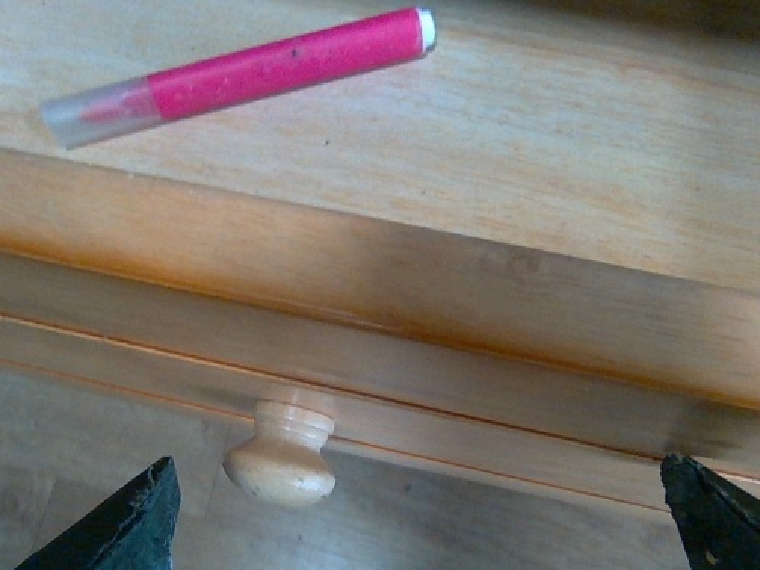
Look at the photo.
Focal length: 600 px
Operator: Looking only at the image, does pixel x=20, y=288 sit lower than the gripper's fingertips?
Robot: Nope
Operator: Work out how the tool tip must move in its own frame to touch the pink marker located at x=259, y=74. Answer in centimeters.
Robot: left 3.8, up 4.9, forward 10.9
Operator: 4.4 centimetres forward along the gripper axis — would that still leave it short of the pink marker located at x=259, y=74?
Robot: Yep
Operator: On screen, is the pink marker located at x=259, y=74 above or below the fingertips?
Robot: Above
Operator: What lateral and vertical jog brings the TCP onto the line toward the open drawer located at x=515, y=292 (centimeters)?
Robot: right 1.0, up 3.8
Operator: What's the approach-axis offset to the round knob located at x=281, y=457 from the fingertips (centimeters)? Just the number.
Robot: 1.1
